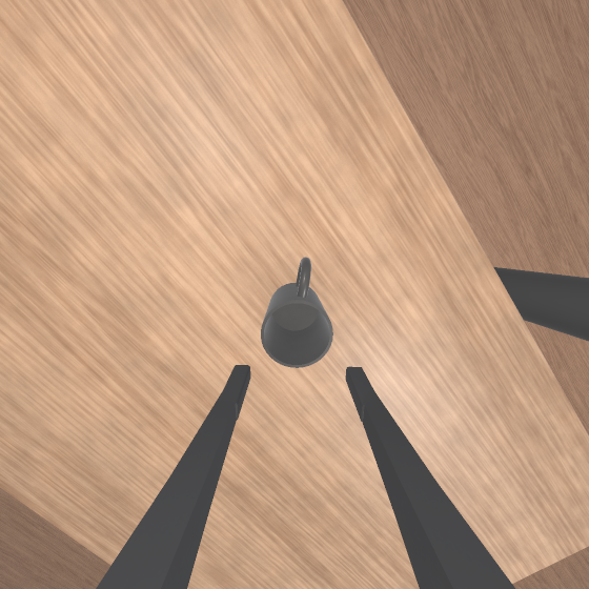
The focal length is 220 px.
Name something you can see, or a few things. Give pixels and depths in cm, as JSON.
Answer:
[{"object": "mug", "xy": [297, 323], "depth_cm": 29.9}]

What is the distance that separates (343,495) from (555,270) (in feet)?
4.786

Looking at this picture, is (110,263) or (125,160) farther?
(110,263)

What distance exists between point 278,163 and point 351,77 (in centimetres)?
11.7

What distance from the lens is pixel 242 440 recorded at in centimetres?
34.3

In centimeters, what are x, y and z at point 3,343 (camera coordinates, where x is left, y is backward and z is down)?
(39.1, -30.1, 6.6)

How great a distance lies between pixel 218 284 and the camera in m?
0.289

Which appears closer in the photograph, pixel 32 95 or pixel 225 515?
pixel 32 95

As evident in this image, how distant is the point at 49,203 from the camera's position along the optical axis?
0.264 metres

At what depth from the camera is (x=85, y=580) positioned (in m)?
1.494

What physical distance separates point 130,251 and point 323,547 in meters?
0.576

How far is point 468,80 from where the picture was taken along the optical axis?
904mm

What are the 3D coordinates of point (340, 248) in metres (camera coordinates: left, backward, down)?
(-0.058, -0.282, -0.058)

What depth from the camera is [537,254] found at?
3.500 ft

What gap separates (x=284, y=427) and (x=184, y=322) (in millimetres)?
215

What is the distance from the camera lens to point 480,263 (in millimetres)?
290

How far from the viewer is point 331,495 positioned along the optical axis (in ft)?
1.220

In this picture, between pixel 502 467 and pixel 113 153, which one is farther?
pixel 502 467
